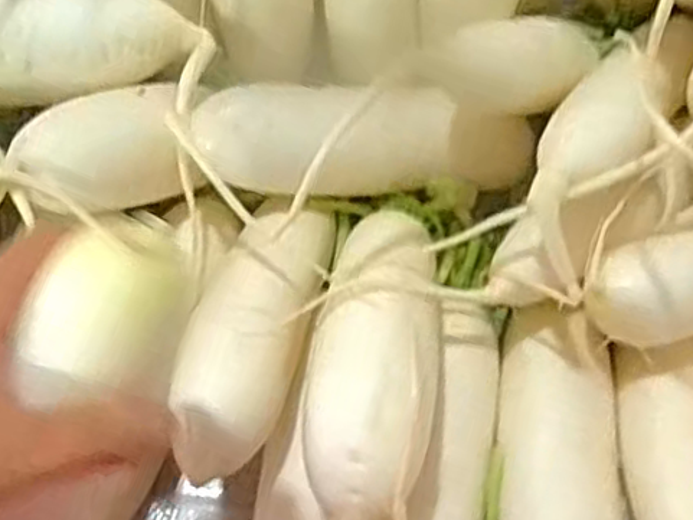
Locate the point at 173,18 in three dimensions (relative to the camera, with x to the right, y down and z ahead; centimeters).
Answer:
(-9.3, -13.1, 47.7)

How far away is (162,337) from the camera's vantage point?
0.285 m

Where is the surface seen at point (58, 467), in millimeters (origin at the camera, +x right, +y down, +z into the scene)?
(-83, 60, 258)

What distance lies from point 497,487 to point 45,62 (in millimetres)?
313

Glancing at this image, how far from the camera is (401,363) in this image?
1.330ft

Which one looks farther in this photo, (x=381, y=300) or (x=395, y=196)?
(x=395, y=196)

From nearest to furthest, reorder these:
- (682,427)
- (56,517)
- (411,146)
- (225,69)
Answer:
1. (56,517)
2. (682,427)
3. (411,146)
4. (225,69)

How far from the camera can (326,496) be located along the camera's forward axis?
1.281ft

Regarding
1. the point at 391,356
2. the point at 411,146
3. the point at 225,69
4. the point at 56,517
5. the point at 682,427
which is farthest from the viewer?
the point at 225,69

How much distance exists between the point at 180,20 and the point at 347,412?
234 mm

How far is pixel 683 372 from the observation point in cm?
47.6

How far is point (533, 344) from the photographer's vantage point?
0.471 meters

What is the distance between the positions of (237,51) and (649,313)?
0.275 m

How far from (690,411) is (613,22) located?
24.6cm

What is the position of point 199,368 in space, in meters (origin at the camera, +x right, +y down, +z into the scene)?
(-0.068, 0.050, 0.411)

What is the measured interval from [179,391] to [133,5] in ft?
0.669

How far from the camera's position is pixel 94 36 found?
1.485 feet

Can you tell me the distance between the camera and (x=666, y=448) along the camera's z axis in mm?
442

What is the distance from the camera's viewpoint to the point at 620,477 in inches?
17.54

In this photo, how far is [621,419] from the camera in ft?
1.504

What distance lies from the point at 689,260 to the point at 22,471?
0.313m

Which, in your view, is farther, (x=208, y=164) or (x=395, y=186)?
(x=395, y=186)

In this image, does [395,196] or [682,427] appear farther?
[395,196]
